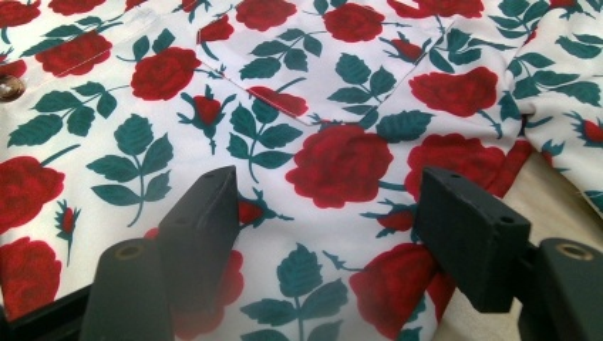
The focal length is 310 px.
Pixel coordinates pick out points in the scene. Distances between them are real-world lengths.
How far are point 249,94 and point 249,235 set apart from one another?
6.4cm

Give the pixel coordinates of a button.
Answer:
(10,85)

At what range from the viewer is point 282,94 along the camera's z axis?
13.6cm

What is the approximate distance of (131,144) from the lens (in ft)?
0.41

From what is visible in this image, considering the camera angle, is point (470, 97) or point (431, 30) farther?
point (431, 30)

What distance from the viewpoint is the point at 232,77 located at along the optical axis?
5.58 inches

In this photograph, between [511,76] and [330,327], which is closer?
[330,327]

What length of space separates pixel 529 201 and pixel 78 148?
172 millimetres

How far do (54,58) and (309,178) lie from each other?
136mm

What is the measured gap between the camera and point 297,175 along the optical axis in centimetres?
11.6

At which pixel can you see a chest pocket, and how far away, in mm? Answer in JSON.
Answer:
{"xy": [313, 73], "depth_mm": 142}

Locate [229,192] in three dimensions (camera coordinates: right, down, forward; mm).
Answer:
(-20, 6, 86)

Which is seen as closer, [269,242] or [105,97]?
[269,242]

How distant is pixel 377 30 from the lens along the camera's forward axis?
15.7 cm

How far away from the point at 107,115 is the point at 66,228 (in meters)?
0.05

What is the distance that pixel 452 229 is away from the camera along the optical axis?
0.243ft

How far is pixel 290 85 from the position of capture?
0.14m

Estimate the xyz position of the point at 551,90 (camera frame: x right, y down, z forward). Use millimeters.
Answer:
(102, -33, 125)

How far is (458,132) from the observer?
118mm
